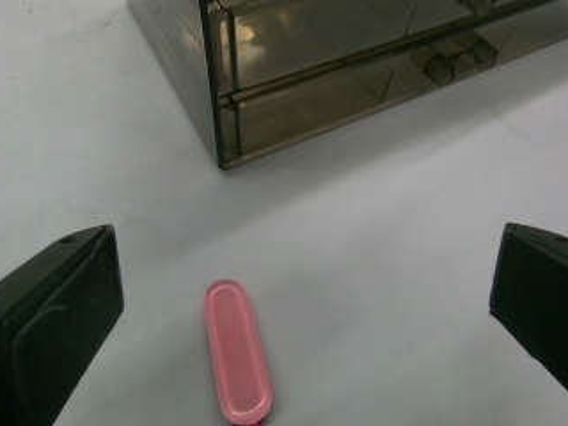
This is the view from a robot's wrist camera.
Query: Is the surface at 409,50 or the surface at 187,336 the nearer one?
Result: the surface at 187,336
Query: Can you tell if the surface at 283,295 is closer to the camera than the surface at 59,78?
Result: yes
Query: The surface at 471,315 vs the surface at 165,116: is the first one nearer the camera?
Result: yes
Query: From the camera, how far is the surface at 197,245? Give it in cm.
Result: 14.2 cm
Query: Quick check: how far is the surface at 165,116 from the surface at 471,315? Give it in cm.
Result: 14.7 cm
